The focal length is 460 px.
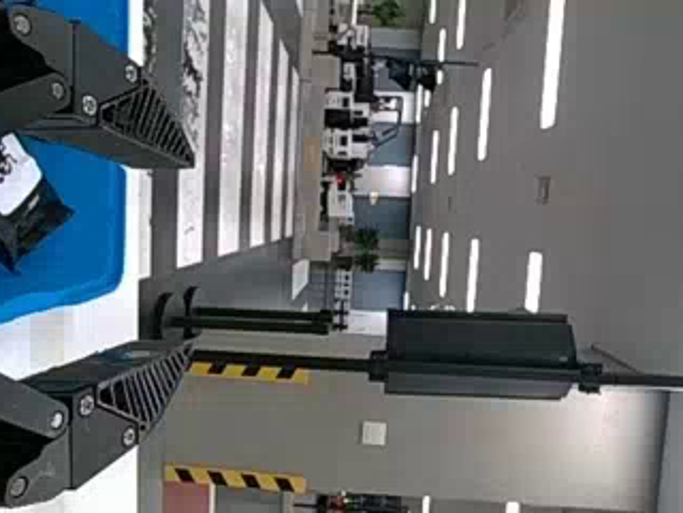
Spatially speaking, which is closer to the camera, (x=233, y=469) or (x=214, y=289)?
(x=233, y=469)

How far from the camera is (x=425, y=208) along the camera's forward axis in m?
8.72

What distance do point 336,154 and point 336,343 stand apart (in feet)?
18.54

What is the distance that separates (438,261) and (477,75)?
291.8 cm

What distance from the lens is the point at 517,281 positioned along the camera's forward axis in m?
4.61

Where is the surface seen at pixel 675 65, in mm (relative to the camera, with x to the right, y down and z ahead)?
(1778, -1019, 2409)

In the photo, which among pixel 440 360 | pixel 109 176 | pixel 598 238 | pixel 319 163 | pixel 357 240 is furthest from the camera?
pixel 357 240

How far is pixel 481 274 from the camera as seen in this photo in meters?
5.81

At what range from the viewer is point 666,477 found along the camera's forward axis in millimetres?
2251

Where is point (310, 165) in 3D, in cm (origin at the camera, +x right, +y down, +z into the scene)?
(-42.2, -124.8, 636.0)

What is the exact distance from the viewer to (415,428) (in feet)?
7.73

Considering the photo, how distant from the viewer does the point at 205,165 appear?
113.61 inches

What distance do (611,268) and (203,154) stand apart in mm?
2670

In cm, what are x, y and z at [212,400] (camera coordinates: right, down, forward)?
(-66.7, 74.7, 239.8)

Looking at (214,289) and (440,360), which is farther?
(214,289)

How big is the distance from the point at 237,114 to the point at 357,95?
181.72 inches

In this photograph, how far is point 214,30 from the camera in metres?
2.95

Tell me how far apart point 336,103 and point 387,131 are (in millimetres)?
2403

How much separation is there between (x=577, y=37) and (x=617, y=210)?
1.58 m

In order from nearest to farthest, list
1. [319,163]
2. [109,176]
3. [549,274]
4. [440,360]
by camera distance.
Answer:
[109,176] → [440,360] → [549,274] → [319,163]

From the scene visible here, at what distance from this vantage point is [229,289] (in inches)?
135.57

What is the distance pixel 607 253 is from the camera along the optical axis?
3.00m

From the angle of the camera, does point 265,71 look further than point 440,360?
Yes
